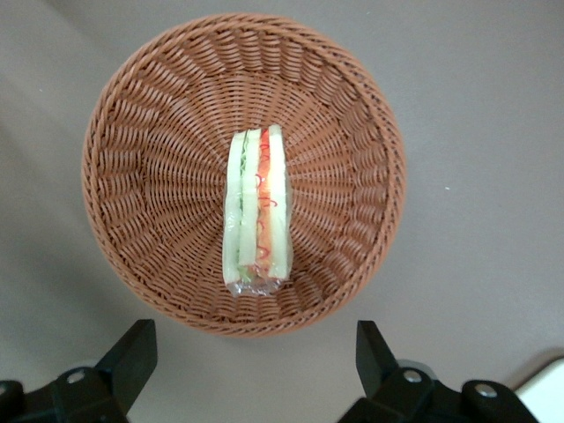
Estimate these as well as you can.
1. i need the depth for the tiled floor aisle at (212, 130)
not in the image
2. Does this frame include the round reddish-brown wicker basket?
yes
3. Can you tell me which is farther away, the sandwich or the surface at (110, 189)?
the surface at (110, 189)
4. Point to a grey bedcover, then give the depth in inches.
grey bedcover not found
